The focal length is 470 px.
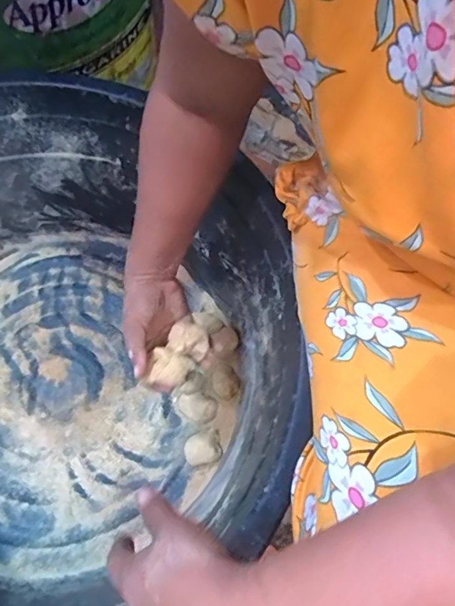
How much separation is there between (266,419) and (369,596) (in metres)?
0.318

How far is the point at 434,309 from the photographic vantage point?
0.300m

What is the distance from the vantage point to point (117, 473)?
2.194 ft

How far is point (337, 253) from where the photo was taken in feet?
1.192

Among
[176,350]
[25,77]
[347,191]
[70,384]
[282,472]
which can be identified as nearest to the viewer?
[347,191]

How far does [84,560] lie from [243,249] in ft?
1.543

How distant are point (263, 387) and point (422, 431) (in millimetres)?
306

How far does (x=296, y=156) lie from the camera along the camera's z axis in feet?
2.944

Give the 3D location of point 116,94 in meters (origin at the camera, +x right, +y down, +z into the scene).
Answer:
(-0.141, -0.266, 0.603)

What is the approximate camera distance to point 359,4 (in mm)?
193

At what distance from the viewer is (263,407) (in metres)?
0.538

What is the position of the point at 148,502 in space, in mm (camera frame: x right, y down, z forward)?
(-56, 143, 331)

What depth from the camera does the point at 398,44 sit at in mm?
197

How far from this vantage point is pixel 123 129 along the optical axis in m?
0.642

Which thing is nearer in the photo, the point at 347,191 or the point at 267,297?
the point at 347,191

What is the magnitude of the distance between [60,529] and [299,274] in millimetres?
502

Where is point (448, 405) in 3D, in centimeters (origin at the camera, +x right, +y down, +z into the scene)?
(12.7, 5.9, 26.5)

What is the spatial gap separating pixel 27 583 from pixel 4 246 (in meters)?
0.521

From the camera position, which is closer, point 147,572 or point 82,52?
point 147,572

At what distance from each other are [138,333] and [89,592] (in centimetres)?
32.3

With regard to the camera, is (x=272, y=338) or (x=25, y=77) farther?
(x=25, y=77)

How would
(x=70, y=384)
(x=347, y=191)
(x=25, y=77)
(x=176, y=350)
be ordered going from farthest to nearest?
(x=70, y=384)
(x=25, y=77)
(x=176, y=350)
(x=347, y=191)

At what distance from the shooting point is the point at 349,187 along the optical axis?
10.09 inches
